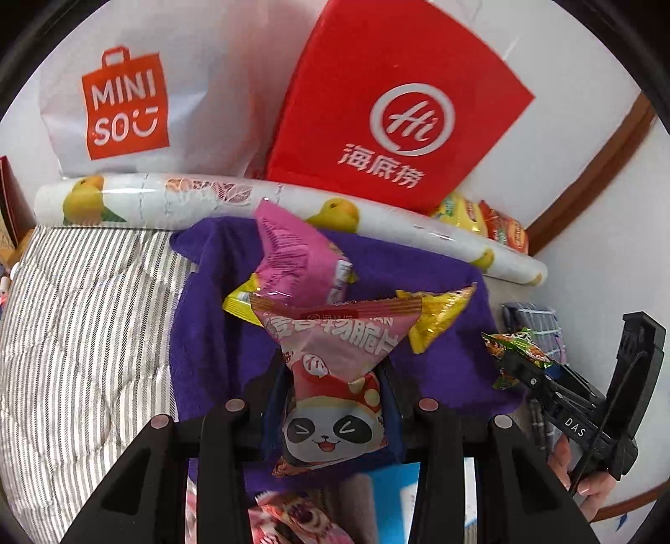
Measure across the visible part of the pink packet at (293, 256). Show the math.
Actual span ≈ 7.3 cm
Edges: (262, 246), (349, 276)
Apparent span = √((349 - 262)² + (276 - 246)²) = 92 px
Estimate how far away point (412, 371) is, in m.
0.239
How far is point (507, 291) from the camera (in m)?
0.422
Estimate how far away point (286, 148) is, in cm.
22.0
